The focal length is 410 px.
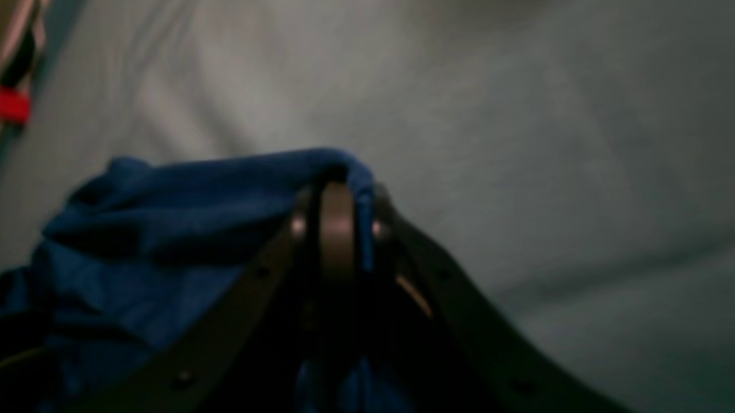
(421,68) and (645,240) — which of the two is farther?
(421,68)

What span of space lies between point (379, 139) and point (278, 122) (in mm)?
63

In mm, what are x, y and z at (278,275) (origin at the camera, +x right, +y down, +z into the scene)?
(-18, 14, 82)

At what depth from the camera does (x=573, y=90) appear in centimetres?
12.5

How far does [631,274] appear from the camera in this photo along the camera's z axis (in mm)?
111

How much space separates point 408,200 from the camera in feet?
0.51

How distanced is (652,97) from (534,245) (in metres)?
0.05

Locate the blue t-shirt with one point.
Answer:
(172, 208)

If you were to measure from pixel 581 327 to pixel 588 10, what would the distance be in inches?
3.59

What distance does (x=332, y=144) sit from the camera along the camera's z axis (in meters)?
0.18

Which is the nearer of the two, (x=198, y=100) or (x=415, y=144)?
(x=415, y=144)

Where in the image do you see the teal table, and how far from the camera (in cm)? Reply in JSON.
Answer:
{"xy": [588, 148], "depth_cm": 12.1}

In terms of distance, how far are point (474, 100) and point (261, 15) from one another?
13.5cm

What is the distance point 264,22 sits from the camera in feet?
0.71

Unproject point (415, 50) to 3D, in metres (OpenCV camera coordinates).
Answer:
(0.018, -0.058, 0.159)

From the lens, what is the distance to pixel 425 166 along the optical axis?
0.15m

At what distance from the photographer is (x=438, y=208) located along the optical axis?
14.7cm

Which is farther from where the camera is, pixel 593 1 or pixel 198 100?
pixel 198 100

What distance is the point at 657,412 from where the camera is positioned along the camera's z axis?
0.338 ft
